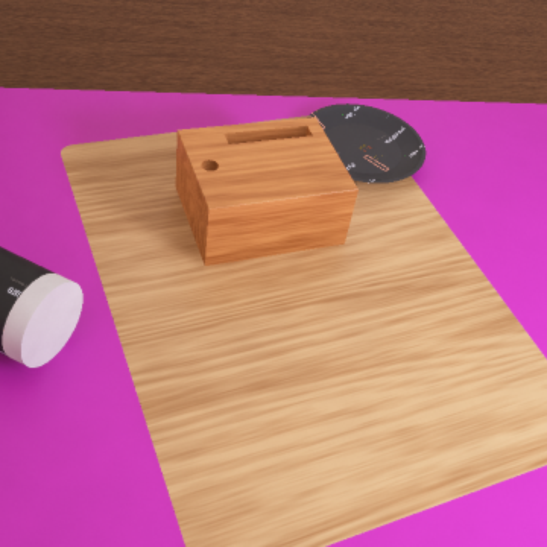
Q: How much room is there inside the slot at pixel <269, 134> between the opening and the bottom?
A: 1 cm
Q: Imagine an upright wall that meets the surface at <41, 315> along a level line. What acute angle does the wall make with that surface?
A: 1 deg
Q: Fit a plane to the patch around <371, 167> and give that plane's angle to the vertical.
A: 86 deg
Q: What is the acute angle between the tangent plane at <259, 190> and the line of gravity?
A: 90 deg
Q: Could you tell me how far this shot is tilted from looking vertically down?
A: 44 deg
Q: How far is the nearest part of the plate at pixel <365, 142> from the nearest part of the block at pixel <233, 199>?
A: 1 cm
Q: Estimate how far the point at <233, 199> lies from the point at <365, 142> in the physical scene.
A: 23 cm
